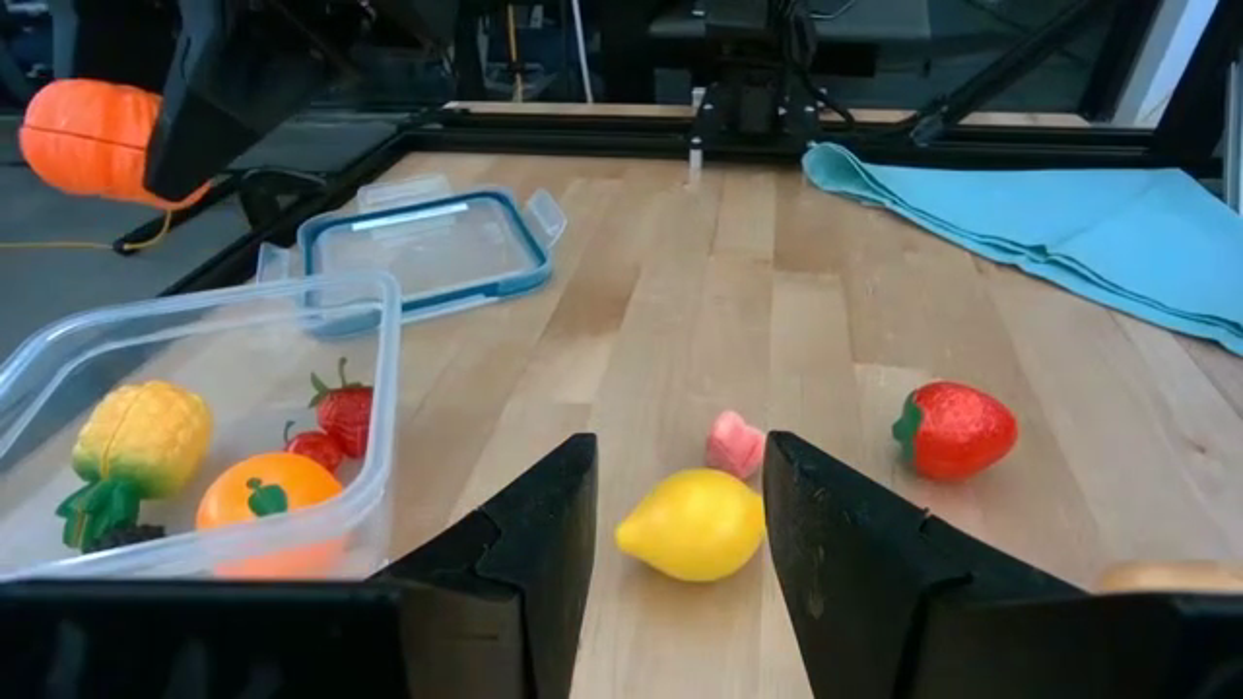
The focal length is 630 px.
- If a hook dragged the strawberry at 346,412 horizontally until it lined up with the picture's centre, would it move right or left?
- right
- If an outpainting tool extended the scene outward past the lemon, away from the strawberry at 346,412, which border would grow, left or right?
- right
- If you spun the picture half a turn, which of the strawberry at 346,412 or the lemon would sit higher in the frame?
- the lemon
- With the photo rotated by two full turns, is the lemon to the right or left of the orange fruit at 263,494?
- right
